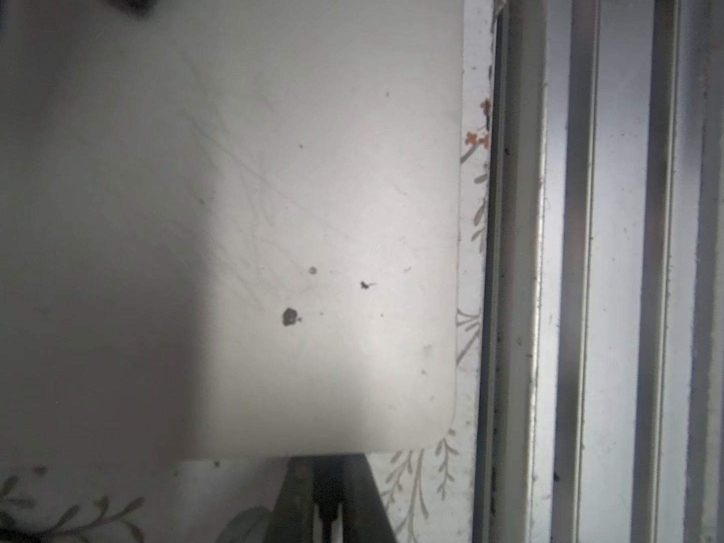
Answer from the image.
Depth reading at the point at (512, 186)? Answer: Around 0.113 m
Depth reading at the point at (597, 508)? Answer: Around 0.114 m
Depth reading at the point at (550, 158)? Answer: Around 0.111 m
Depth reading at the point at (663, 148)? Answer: Around 0.119 m
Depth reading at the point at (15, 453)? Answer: Around 0.068 m
